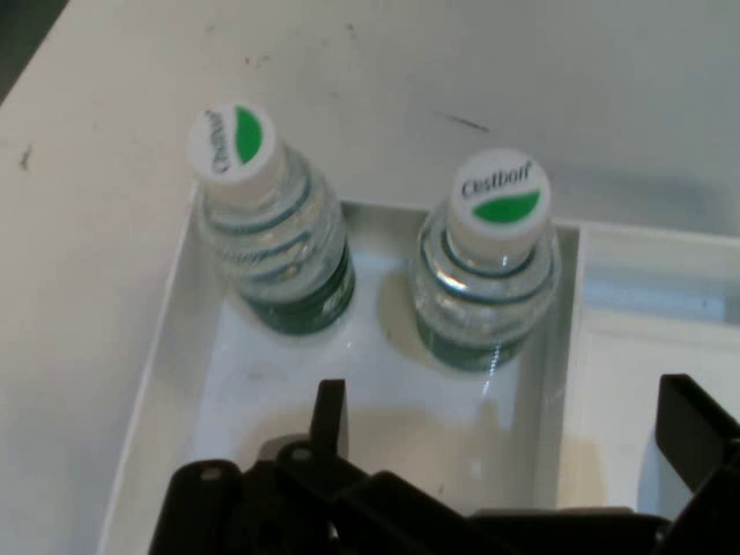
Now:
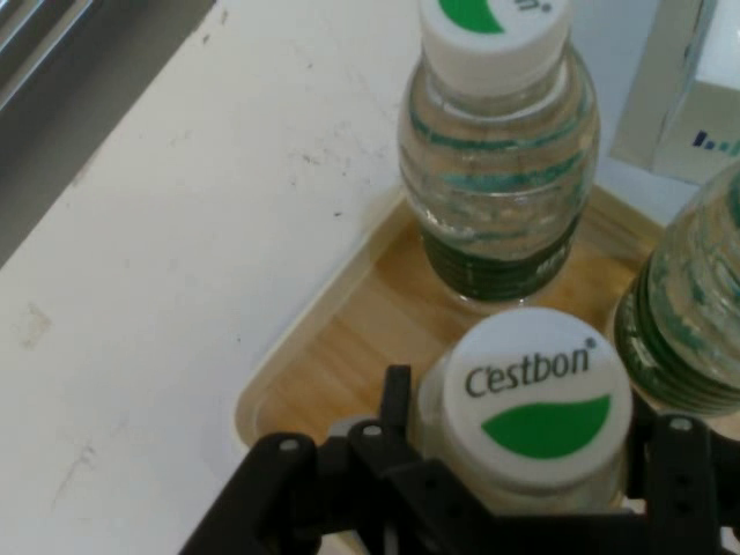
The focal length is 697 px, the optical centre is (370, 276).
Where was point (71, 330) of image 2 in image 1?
out of view
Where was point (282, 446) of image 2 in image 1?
on the gripper
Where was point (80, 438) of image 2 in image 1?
out of view
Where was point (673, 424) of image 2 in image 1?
on the gripper
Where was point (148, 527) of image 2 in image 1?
out of view
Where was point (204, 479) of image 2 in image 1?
out of view
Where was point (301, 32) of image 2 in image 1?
out of view
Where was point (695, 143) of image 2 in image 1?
out of view
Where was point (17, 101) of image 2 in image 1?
out of view
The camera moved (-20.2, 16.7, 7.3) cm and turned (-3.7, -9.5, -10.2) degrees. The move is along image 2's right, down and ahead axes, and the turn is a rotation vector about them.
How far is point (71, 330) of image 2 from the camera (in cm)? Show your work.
Match in image 1: out of view, so can't triangulate
Estimated depth ≈ 36.1 cm
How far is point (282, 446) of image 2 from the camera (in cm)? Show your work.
Match in image 1: it moves with the camera, so can't triangulate
Estimated depth ≈ 13.3 cm
